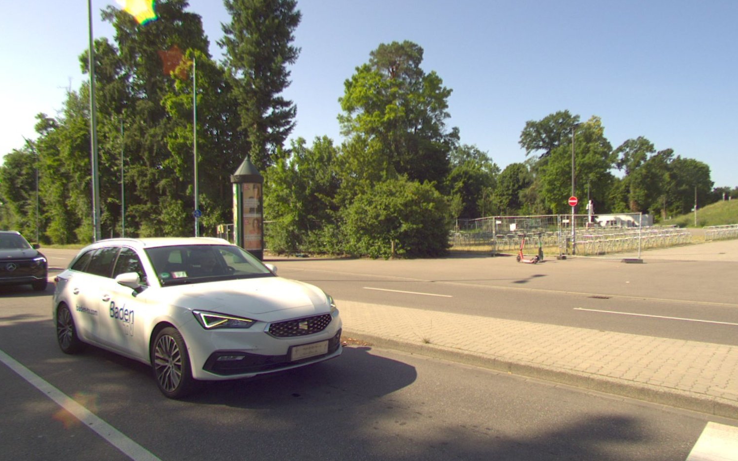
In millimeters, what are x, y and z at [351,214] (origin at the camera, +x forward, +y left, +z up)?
(26039, 906, 817)

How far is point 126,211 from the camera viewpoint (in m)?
51.9

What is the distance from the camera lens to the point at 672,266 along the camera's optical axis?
18.0 m

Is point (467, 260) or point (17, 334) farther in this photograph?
point (467, 260)

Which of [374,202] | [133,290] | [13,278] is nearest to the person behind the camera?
[133,290]

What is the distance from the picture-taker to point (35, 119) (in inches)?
2730

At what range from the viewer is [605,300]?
11565 mm

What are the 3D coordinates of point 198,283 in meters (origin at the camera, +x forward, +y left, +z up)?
(4.99, 1.73, -0.52)

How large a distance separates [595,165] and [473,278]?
65015 millimetres

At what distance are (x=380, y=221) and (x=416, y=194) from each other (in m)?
2.40

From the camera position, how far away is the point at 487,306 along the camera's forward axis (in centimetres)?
1012

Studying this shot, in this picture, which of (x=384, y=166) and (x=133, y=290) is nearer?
(x=133, y=290)

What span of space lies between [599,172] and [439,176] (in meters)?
32.6

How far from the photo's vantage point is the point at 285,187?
29131mm

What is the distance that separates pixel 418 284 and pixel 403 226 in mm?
9614

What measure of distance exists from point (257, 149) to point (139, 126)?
515 inches

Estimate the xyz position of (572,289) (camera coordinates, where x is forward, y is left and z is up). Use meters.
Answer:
(13.47, -5.63, -1.59)

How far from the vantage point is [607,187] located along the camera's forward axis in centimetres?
7423

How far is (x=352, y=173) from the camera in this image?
90.8 feet

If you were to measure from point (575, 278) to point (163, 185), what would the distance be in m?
35.7

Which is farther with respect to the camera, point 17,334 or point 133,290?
point 17,334

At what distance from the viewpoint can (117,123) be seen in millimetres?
47414

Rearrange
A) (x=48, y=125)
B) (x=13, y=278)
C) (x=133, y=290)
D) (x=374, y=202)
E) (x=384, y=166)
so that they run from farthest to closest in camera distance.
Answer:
1. (x=48, y=125)
2. (x=384, y=166)
3. (x=374, y=202)
4. (x=13, y=278)
5. (x=133, y=290)
